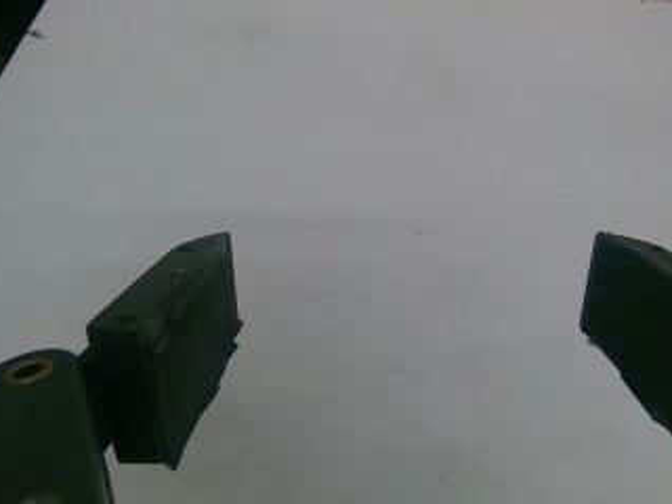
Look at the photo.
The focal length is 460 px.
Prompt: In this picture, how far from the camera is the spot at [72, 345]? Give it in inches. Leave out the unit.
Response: 5

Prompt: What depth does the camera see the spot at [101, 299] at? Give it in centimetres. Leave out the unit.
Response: 14

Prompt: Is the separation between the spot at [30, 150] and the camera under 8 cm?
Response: no

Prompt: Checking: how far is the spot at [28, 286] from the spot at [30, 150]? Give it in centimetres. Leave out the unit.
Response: 6

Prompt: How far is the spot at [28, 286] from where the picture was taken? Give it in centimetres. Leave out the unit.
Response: 14

